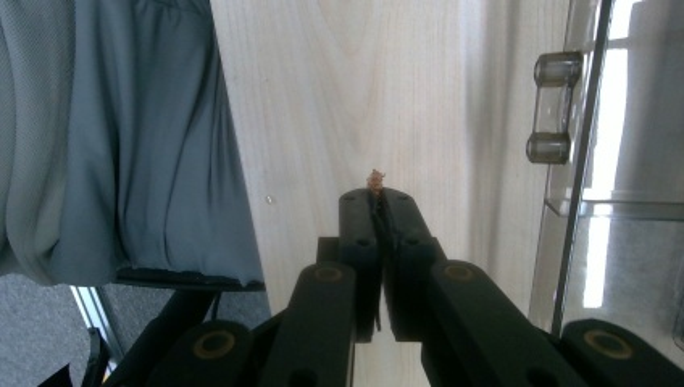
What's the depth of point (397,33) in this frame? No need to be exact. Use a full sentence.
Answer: The camera sees point (397,33) at a depth of 15 centimeters.
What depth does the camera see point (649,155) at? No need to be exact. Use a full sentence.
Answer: Measured from the camera, point (649,155) is 15 centimeters away.
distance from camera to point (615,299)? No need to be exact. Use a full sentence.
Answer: Seen from the camera, point (615,299) lies at a depth of 18 centimeters.
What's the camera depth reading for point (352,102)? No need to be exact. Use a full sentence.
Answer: The distance from the camera to point (352,102) is 17 centimeters.
